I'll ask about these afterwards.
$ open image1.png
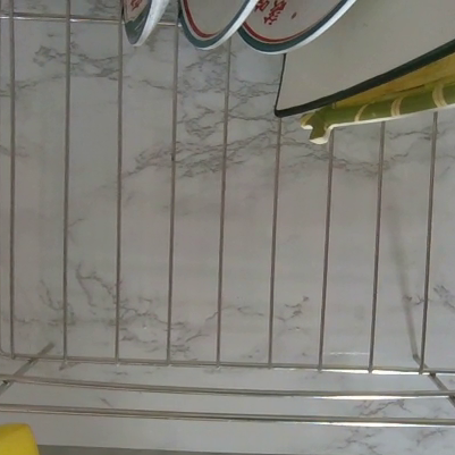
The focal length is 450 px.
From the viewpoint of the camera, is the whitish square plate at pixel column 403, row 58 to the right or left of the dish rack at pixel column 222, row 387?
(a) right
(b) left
a
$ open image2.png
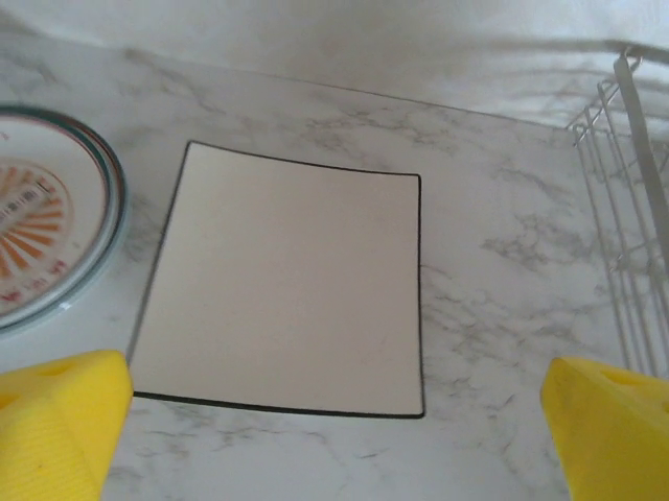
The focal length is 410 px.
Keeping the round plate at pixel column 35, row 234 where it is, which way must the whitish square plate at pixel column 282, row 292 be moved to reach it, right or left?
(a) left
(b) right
a
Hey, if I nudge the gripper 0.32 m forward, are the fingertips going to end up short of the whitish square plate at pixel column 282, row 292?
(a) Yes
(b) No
b
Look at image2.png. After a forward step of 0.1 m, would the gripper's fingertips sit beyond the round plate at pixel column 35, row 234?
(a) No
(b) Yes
a
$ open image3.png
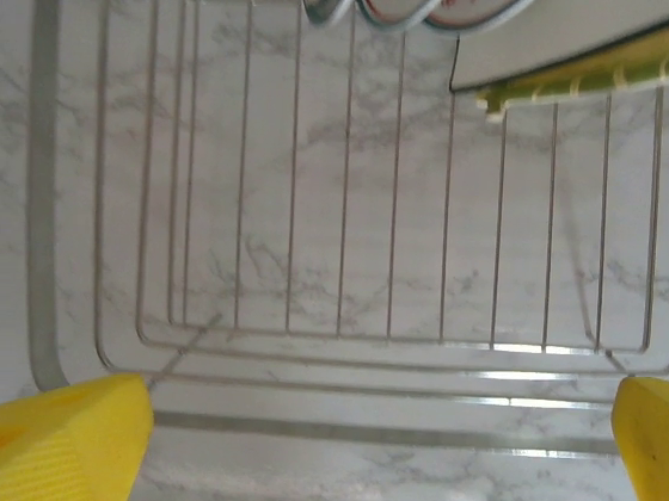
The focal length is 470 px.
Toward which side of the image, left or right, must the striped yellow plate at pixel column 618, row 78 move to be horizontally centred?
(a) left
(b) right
a
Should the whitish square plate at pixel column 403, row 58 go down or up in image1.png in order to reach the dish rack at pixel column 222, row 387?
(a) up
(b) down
b
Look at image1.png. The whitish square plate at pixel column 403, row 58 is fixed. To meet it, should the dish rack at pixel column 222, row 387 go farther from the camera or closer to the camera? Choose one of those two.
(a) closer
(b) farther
a
